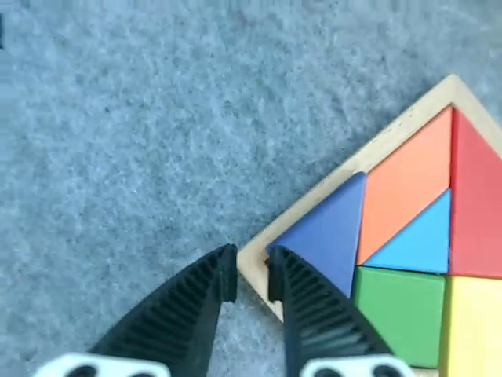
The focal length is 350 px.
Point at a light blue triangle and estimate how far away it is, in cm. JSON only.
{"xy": [416, 239], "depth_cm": 13.3}
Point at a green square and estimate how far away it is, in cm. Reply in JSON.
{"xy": [396, 302], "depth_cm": 13.1}
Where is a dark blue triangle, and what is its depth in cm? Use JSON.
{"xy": [326, 235], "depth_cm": 13.1}
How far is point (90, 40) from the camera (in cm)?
14.6
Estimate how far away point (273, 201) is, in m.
0.15
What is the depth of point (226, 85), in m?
0.15
